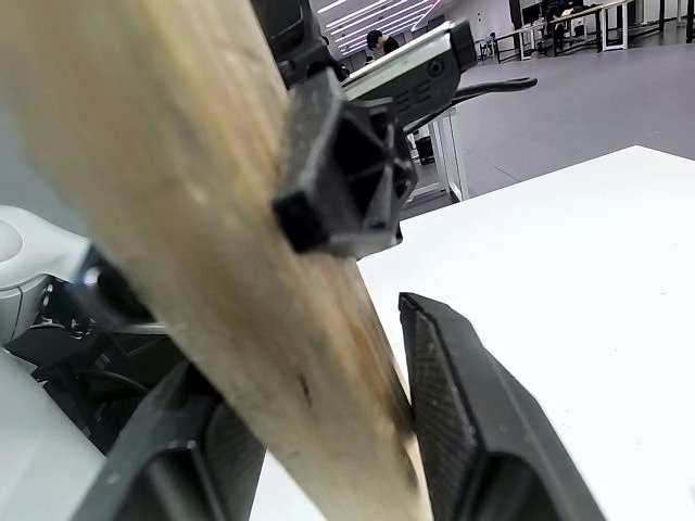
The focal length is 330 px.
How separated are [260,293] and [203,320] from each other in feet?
0.04

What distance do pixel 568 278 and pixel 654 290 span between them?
8.2cm

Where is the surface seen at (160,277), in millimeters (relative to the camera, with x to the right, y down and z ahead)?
(-38, -1, 68)

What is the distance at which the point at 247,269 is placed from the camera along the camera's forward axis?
0.07 metres

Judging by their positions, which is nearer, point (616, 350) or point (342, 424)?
point (342, 424)

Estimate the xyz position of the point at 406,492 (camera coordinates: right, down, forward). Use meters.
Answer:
(0.014, 0.050, 0.078)

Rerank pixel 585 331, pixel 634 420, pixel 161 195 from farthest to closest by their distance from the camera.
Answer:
1. pixel 585 331
2. pixel 634 420
3. pixel 161 195

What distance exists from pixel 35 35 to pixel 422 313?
0.12 m

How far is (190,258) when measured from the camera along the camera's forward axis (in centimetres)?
6.5

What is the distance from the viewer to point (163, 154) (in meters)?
0.06

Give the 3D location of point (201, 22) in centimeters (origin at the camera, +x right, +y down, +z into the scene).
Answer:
(-3.1, -5.6, 7.2)

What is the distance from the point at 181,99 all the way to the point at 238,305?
40 millimetres

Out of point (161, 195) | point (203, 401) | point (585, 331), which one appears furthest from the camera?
point (585, 331)

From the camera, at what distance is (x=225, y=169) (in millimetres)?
63

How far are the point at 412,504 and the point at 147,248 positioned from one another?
84 mm

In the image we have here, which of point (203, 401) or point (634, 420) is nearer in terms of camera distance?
point (203, 401)

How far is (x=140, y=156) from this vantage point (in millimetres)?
82

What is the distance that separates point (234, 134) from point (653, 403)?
1.162 ft

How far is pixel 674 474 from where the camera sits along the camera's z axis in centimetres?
21.8

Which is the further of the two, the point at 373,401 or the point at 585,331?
the point at 585,331

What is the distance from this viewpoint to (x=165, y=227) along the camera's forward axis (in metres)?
0.09

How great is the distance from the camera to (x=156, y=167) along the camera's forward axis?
0.07 m

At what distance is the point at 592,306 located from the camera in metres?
0.36
